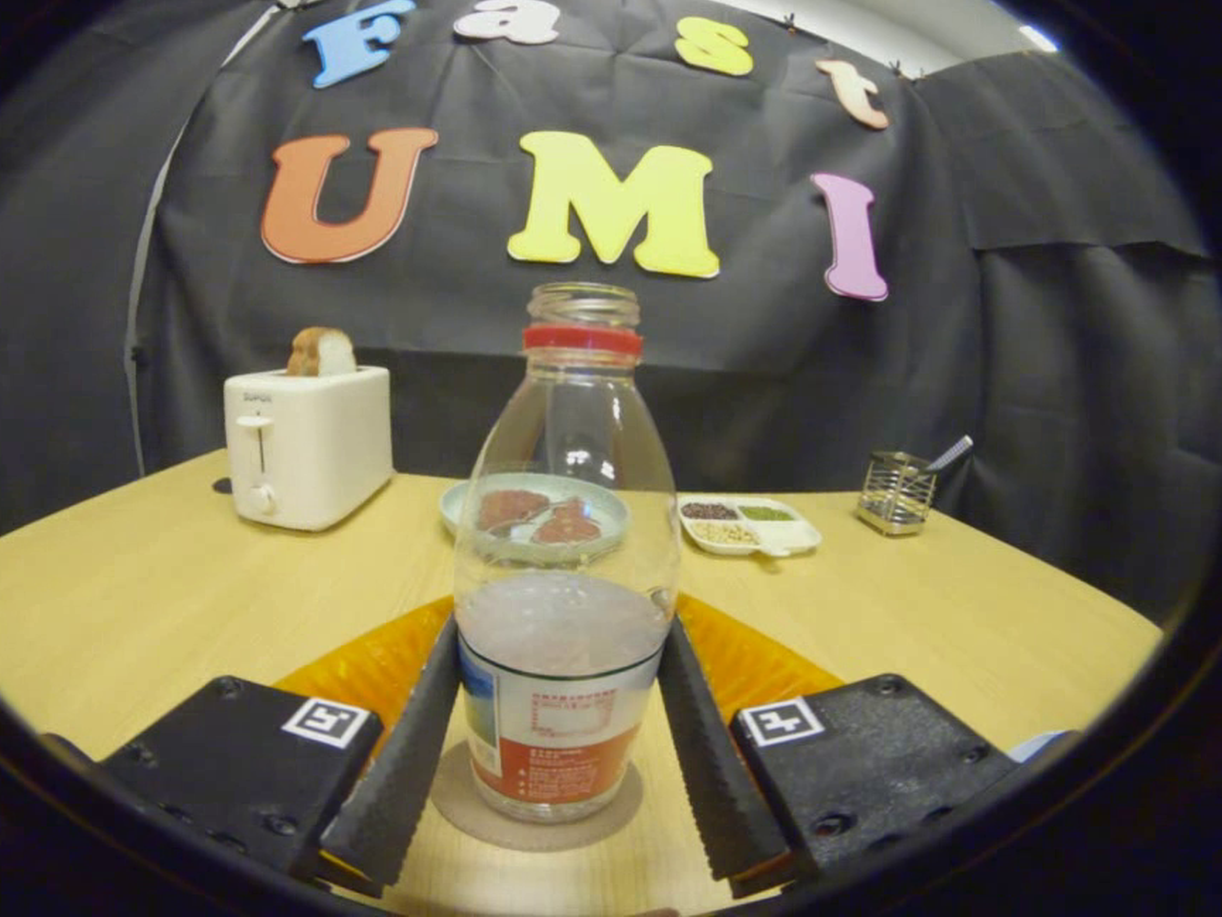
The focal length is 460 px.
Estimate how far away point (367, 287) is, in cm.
63.9
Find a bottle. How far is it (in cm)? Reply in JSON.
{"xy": [566, 525], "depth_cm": 10.1}
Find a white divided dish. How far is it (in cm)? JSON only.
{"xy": [736, 532], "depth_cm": 45.2}
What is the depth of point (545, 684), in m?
0.096
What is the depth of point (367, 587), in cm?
30.8
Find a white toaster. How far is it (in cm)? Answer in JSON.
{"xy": [309, 423], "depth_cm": 36.6}
